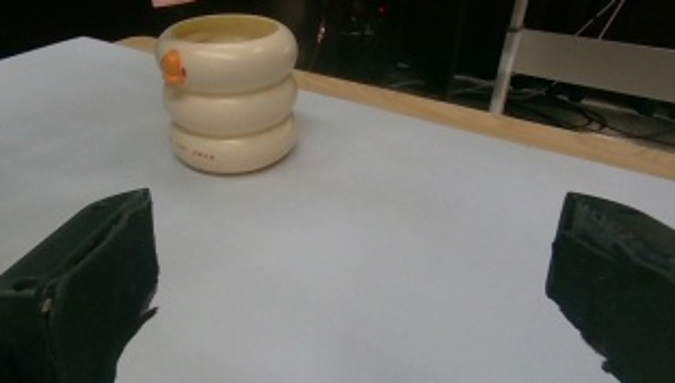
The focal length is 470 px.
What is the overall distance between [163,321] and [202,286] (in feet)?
0.096

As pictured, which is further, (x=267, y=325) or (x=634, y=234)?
(x=267, y=325)

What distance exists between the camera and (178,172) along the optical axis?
14.02 inches

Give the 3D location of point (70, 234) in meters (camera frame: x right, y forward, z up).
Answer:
(-0.041, 0.069, -0.007)

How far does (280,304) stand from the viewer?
0.252m

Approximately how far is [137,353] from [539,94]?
6.928ft

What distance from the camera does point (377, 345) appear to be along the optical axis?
233 mm

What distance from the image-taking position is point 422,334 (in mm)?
240

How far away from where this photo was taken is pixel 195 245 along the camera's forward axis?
288 millimetres

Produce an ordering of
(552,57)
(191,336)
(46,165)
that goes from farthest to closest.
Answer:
(552,57) → (46,165) → (191,336)

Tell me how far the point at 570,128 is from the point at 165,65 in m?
1.865

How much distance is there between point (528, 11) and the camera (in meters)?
1.752

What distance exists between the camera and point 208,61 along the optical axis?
301mm

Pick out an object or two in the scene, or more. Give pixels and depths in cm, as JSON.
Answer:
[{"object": "cup", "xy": [230, 94], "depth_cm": 31.6}]

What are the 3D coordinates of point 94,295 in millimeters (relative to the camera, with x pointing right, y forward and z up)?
(-35, 66, -15)

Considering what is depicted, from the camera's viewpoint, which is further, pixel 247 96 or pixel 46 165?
pixel 46 165

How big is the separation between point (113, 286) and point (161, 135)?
0.362 meters

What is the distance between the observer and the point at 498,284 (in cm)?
27.2
